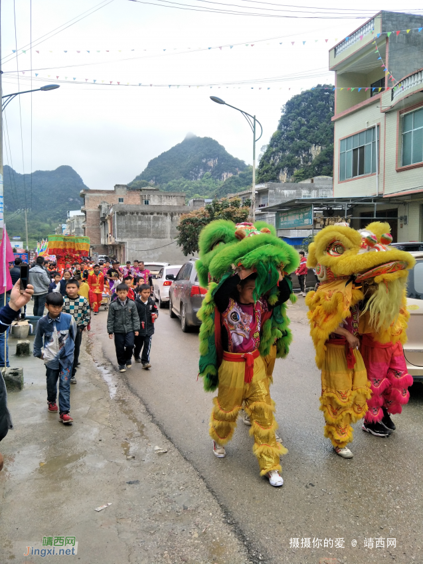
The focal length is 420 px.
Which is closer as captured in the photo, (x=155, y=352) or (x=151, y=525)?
(x=151, y=525)

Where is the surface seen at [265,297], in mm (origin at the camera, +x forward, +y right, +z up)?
(3869, 496, -142)

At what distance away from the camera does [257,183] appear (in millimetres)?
56844

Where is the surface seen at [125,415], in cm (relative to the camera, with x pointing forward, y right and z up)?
(512, -103, -161)

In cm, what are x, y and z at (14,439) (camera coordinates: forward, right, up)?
(432, -200, -161)

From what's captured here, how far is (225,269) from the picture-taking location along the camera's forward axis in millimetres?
3484

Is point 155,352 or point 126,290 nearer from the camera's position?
point 126,290

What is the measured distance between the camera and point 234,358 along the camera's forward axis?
362 cm

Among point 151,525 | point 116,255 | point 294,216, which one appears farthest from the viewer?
point 116,255

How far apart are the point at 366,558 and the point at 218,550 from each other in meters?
0.90

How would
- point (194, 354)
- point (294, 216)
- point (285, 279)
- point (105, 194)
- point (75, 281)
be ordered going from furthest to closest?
point (105, 194), point (294, 216), point (194, 354), point (75, 281), point (285, 279)

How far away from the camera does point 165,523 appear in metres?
2.94

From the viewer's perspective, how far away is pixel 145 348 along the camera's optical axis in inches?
282

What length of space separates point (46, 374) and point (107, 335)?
5491 millimetres

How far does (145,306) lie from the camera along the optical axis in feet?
23.4

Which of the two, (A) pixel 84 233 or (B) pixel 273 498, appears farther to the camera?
(A) pixel 84 233

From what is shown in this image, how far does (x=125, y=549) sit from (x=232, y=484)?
1.03 metres

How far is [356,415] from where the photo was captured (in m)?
3.79

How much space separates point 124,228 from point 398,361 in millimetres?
34759

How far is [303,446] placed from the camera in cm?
405

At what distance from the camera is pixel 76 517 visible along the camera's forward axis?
9.93 ft

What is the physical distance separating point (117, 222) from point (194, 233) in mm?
12943

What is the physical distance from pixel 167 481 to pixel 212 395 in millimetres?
2210
